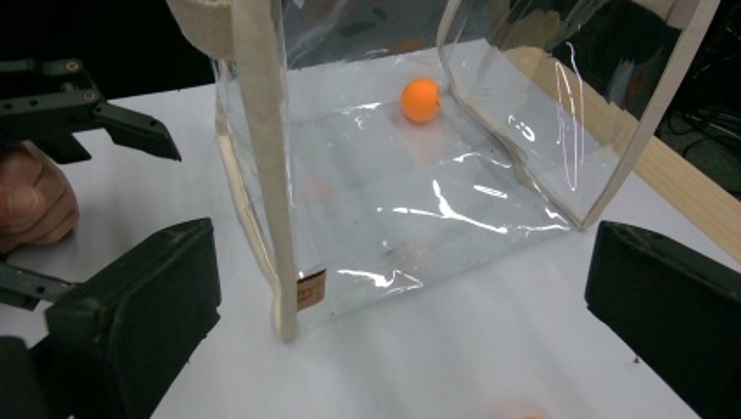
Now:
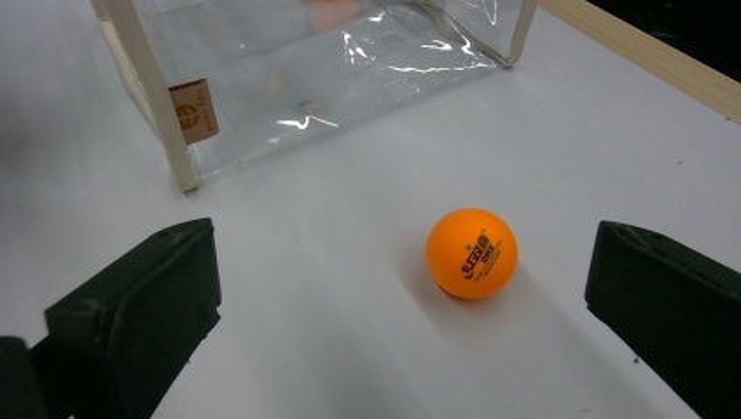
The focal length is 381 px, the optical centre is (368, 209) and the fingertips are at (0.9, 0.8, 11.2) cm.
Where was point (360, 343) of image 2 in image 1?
out of view
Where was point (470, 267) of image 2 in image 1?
out of view
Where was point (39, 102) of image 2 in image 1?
[166, 219]
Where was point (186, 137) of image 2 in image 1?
[299, 305]
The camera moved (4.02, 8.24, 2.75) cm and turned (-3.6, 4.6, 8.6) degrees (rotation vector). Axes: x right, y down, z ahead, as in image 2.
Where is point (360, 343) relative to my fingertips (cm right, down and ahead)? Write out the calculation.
Same point in image 1: out of view, so can't triangulate
Depth by eye ≈ 16.3 cm
Right of the camera = (x - centre x) × depth / focal length = (360 - 368) × 16.3 / 381 = -0.3 cm
Down from the camera = (y - centre y) × depth / focal length = (343 - 209) × 16.3 / 381 = 5.7 cm
From the fingertips = (right, down, depth) - fingertips = (-0.3, 5.7, 16.3) - (0.9, 0.8, 11.2) = (-1.2, 4.9, 5.1) cm
Would closing now pinch that exact spot? no
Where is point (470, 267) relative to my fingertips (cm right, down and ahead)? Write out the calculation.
Same point in image 1: out of view, so can't triangulate
Depth by eye ≈ 15.2 cm
Right of the camera = (x - centre x) × depth / focal length = (470 - 368) × 15.2 / 381 = 4.1 cm
Down from the camera = (y - centre y) × depth / focal length = (267 - 209) × 15.2 / 381 = 2.3 cm
From the fingertips = (right, down, depth) - fingertips = (4.1, 2.3, 15.2) - (0.9, 0.8, 11.2) = (3.2, 1.5, 4.0) cm
Would closing now pinch that exact spot? no
